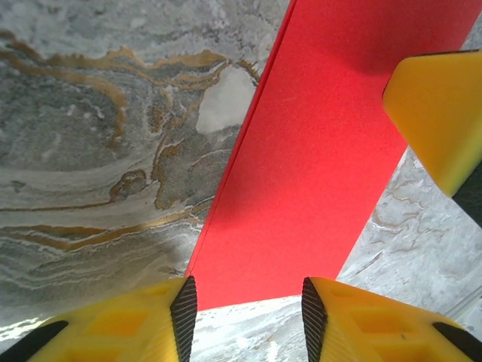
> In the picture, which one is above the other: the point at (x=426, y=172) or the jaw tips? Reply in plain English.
In the picture, the point at (x=426, y=172) is above the jaw tips.
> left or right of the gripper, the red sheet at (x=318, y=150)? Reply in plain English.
That's right.
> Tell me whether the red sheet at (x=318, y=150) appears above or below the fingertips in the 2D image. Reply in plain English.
In the 2D image, the red sheet at (x=318, y=150) is above the fingertips.
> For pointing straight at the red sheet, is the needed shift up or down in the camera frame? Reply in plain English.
Up from the camera's view.
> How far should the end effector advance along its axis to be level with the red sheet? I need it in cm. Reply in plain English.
About 3.2 centimetres, forward only.
